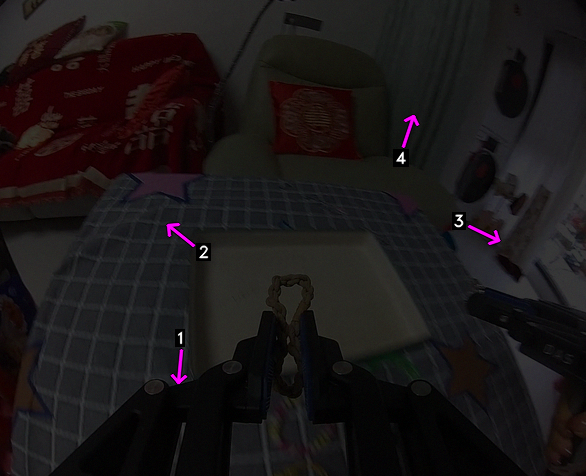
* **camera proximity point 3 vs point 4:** Point 4.
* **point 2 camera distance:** 38.1 cm.
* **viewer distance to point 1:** 20.7 cm.
